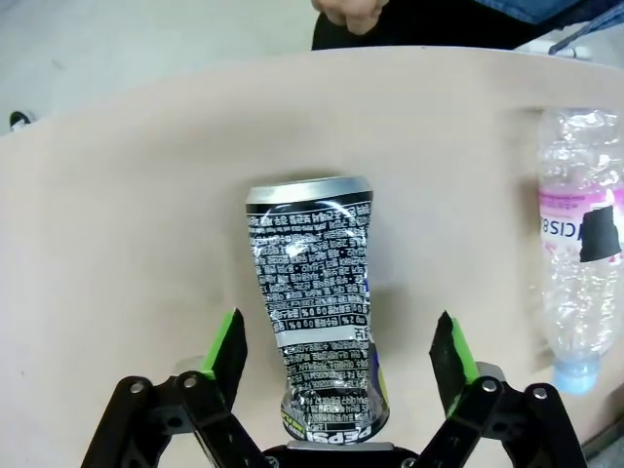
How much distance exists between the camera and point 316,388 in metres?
0.129

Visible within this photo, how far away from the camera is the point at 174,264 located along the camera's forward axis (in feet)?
0.529

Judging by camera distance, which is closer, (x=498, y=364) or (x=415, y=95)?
(x=415, y=95)

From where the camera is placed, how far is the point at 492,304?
0.181 meters

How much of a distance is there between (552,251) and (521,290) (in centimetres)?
3.4

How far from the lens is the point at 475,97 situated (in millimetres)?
163

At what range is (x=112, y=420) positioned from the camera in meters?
0.077

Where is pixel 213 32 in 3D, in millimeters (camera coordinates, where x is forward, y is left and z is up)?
(832, 273, 568)

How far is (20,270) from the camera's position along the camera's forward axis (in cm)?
15.3

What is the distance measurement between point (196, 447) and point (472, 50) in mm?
276

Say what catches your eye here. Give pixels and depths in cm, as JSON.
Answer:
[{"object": "black aluminium drink can", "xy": [312, 283], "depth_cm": 12.3}, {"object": "tan bench", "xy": [118, 245], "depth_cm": 15.7}]

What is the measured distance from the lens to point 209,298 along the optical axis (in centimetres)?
16.6

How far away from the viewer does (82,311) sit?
0.160 m

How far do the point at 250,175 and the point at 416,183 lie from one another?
0.263ft

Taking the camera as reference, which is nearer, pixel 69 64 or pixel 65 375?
pixel 65 375

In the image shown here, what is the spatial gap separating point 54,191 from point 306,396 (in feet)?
0.525

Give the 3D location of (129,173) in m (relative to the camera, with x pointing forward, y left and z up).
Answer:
(0.153, 0.088, 0.032)
